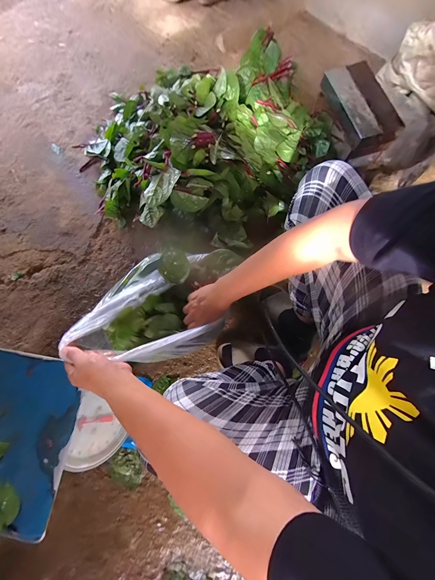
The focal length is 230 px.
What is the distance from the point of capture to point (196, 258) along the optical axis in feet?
1.878

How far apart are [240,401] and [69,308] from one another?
0.688 metres

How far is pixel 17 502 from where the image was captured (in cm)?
41.9

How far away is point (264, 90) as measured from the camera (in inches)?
35.48

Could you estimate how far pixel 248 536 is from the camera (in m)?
0.223

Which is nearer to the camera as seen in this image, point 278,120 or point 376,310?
point 376,310

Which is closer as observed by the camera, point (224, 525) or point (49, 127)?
point (224, 525)

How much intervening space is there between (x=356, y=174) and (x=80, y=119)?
115.8 centimetres

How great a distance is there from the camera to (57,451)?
1.448 ft

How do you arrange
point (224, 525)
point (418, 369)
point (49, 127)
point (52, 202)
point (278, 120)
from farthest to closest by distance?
point (49, 127), point (52, 202), point (278, 120), point (224, 525), point (418, 369)

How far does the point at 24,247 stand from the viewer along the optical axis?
85.4 cm

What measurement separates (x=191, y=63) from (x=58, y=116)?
0.660 metres

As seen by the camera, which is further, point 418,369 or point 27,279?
point 27,279

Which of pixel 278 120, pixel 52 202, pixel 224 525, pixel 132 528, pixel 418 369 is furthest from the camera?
pixel 52 202

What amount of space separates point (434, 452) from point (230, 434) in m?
0.244

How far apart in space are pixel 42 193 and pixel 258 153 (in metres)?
0.835

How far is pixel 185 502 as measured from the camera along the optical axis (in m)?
0.256

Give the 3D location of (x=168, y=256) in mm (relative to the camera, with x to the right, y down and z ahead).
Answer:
(-112, -78, 536)

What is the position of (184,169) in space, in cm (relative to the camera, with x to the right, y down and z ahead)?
(-9.9, -35.8, 68.9)

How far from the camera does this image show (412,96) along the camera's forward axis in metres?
0.839

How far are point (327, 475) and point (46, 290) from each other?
0.929 metres

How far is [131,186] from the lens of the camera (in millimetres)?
816

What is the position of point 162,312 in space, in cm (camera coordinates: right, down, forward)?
(-12.9, 5.3, 54.2)
